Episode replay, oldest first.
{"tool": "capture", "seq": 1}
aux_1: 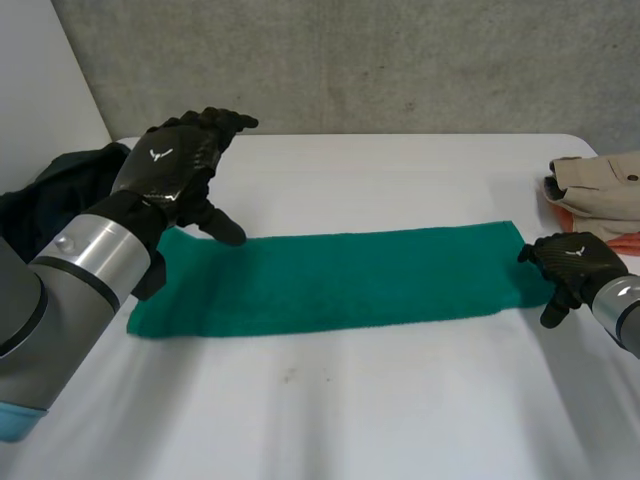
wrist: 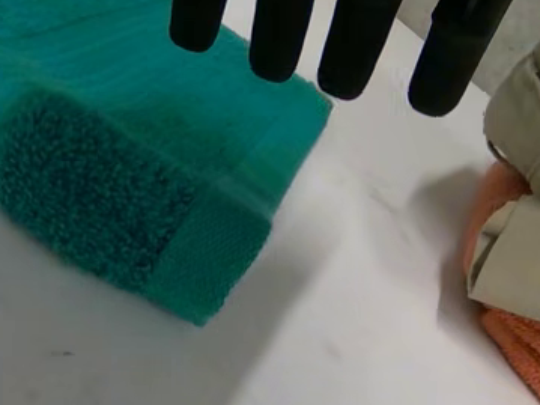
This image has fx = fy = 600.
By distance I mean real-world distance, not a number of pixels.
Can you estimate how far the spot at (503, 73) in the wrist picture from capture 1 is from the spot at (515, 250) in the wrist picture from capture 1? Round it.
17 inches
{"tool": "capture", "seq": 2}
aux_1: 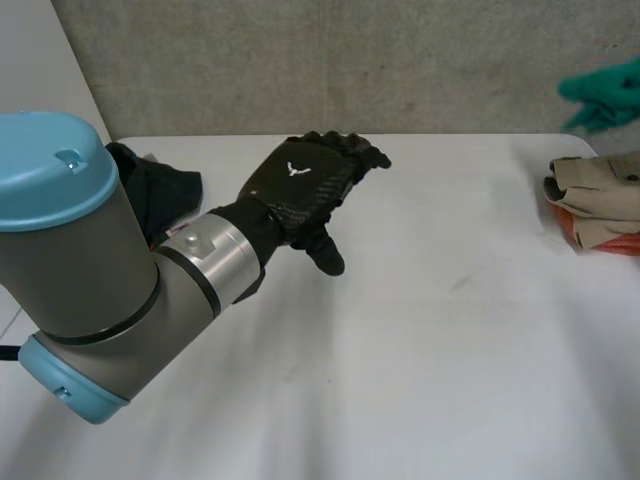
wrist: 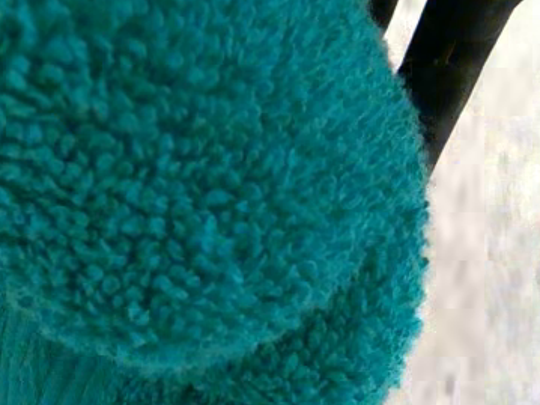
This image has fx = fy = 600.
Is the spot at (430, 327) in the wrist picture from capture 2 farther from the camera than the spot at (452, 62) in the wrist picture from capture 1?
yes
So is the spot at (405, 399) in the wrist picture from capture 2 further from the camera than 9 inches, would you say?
yes
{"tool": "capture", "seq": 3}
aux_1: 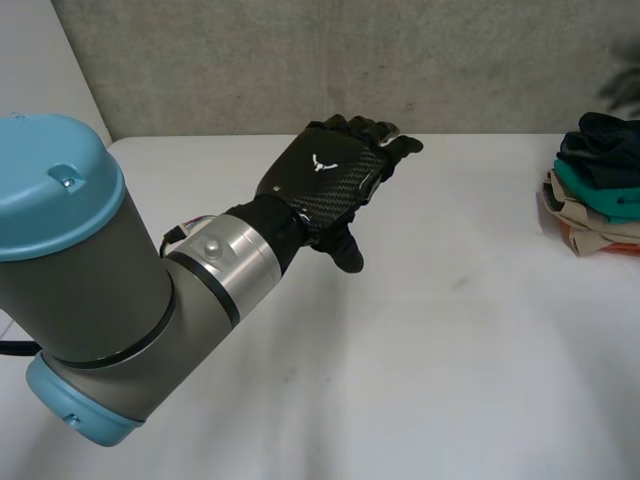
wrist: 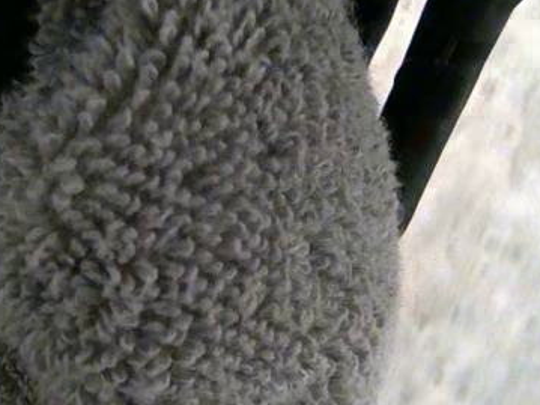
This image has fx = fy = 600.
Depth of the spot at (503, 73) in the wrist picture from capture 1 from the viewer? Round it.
25 inches
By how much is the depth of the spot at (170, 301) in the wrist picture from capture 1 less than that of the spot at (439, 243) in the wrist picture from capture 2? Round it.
13 inches
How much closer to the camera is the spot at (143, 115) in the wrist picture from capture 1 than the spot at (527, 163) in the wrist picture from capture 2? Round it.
12 inches
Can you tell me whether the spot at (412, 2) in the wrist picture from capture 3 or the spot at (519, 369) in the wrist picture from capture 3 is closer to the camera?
the spot at (519, 369) in the wrist picture from capture 3
